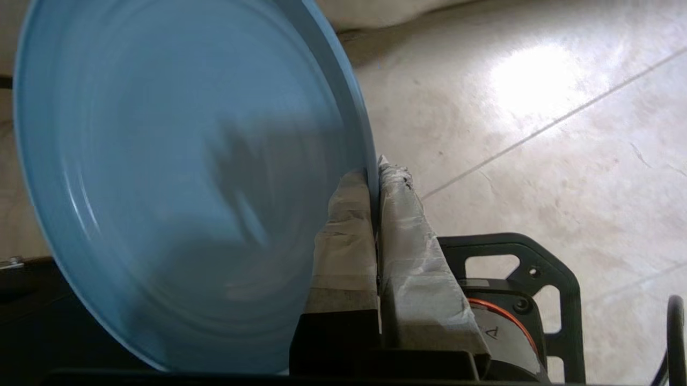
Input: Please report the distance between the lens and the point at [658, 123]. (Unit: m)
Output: 0.602 m
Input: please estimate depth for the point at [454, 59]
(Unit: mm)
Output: 666 mm
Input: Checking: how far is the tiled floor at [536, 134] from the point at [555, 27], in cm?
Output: 18.9 cm
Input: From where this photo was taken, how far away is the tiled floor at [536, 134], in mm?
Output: 657 mm
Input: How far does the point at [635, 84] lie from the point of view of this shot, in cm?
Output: 59.7 cm
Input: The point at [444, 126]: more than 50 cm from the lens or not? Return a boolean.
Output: True
